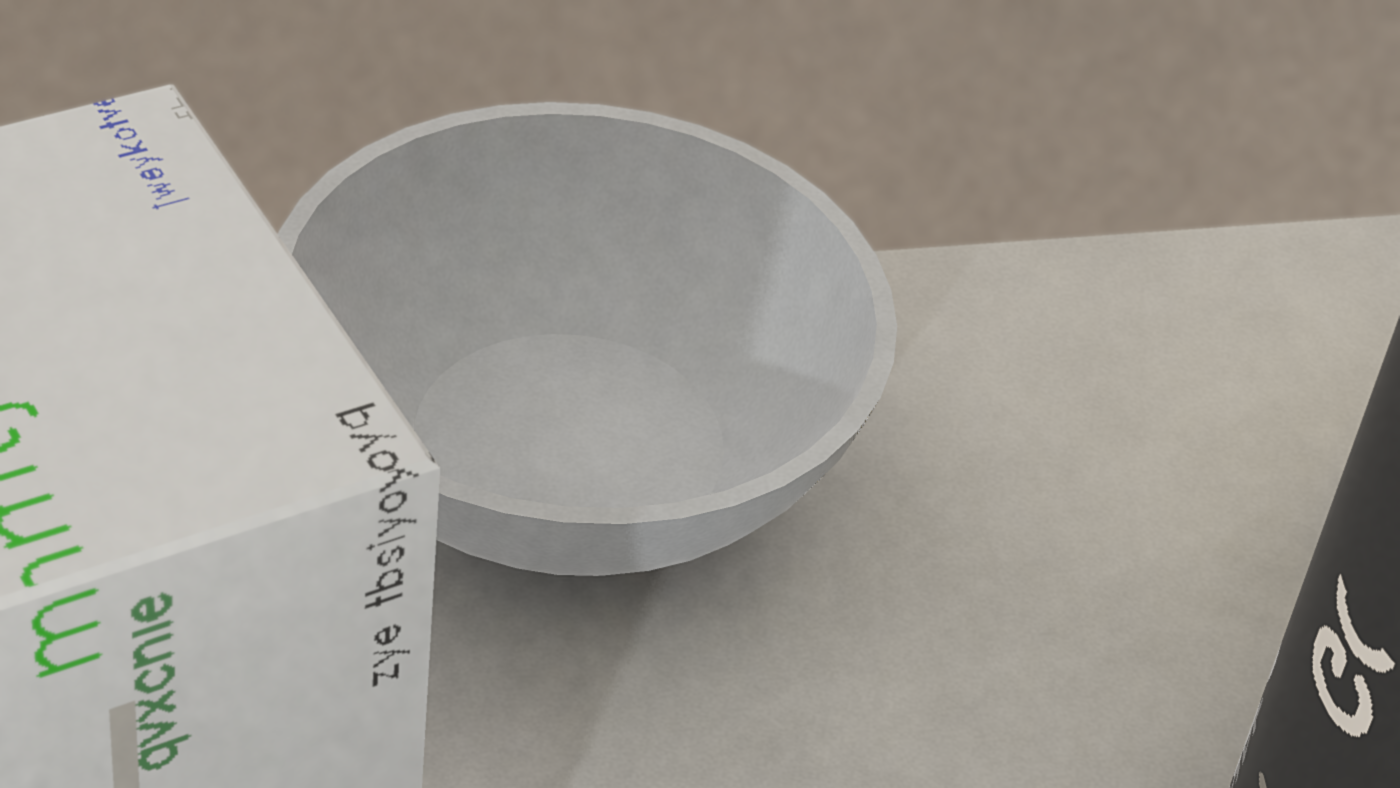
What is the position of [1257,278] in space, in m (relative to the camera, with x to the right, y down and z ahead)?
(0.094, -0.020, 0.483)

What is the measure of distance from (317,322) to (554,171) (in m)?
0.175

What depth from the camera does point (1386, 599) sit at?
0.304 metres

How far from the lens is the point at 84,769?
0.870 feet

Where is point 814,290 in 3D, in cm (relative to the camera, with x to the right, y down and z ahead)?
(1.7, -1.6, 43.4)

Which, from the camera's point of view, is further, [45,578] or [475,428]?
[475,428]

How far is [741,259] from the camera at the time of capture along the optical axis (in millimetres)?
444

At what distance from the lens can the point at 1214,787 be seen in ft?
1.312

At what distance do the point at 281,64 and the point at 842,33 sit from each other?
163mm

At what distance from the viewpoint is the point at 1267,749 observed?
0.338 metres

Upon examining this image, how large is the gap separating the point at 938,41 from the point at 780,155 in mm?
59

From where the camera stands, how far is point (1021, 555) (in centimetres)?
42.9

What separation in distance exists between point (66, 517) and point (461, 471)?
0.567 feet

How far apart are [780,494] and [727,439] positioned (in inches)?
1.79

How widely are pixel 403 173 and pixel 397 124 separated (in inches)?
15.35

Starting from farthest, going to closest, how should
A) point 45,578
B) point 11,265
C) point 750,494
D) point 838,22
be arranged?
point 838,22
point 750,494
point 11,265
point 45,578

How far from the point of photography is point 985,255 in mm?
480

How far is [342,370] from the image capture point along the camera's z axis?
0.887ft

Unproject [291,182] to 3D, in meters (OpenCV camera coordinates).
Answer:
(-0.118, -0.061, 0.827)

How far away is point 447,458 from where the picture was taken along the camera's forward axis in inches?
16.78

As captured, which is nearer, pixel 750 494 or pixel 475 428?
pixel 750 494

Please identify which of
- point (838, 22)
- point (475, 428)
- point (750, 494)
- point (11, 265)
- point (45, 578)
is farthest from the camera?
point (838, 22)

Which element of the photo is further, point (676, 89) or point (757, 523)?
point (676, 89)
